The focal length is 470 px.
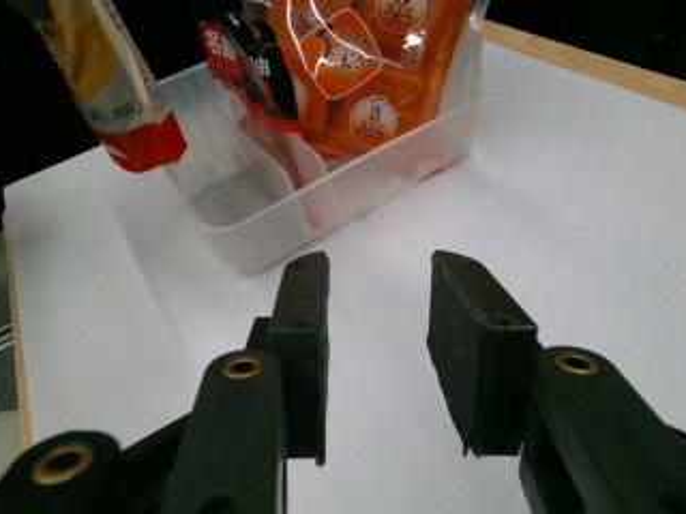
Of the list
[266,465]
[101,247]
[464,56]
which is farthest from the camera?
[101,247]

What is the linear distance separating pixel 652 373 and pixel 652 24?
1495 millimetres

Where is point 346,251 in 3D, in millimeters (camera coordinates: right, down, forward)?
(2, -4, 319)

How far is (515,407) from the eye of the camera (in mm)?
76

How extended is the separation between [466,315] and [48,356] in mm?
308

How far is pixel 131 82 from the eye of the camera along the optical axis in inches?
7.73

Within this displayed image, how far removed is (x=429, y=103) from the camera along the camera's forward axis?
340 mm

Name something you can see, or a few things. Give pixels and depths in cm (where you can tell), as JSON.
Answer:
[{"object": "orange bag", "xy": [359, 73], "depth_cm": 33.1}, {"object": "red band", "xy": [144, 144]}]

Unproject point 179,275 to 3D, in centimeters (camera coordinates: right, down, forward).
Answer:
(-11.6, 1.3, 32.9)

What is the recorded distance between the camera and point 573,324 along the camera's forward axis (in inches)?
9.96

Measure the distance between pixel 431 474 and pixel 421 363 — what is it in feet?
0.19

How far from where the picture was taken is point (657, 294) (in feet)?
0.84

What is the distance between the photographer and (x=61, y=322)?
1.037ft

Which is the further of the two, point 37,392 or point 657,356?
point 37,392

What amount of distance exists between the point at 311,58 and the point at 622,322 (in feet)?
0.85

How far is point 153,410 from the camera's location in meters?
0.26

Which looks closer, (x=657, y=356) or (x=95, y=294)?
(x=657, y=356)

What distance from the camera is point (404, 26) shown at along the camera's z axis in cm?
31.9
